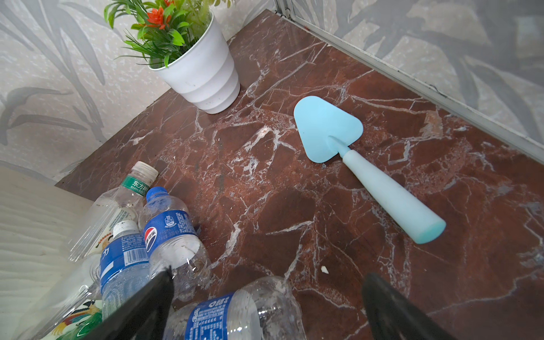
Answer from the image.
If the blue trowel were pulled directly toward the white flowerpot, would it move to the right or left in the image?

left

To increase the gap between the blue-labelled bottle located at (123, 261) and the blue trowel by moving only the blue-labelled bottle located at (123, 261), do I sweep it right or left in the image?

left

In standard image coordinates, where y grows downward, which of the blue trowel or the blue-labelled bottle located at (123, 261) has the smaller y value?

the blue trowel

